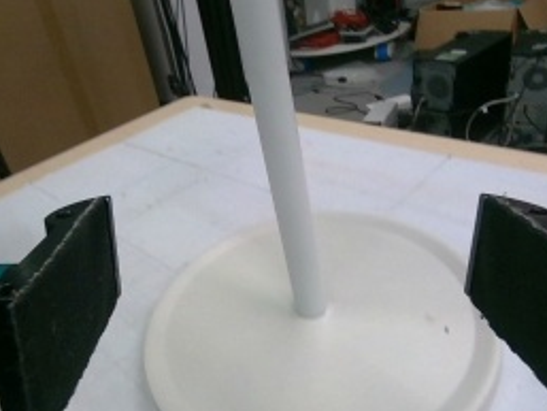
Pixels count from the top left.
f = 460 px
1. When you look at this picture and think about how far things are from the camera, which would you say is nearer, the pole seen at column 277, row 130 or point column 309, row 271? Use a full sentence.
Checking the pole seen at column 277, row 130 against point column 309, row 271, the one with less depth is the pole seen at column 277, row 130.
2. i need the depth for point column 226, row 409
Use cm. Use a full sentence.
Point column 226, row 409 sits 23.2 cm from the camera.
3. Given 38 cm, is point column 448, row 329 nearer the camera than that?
Yes
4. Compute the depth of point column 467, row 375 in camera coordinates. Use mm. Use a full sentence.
Point column 467, row 375 has a depth from the camera of 229 mm.
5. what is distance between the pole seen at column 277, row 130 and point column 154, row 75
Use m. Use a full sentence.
As the crow flies, the pole seen at column 277, row 130 to point column 154, row 75 is 2.250 m.
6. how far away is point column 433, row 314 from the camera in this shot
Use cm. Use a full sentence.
The camera sees point column 433, row 314 at a depth of 26.6 cm.
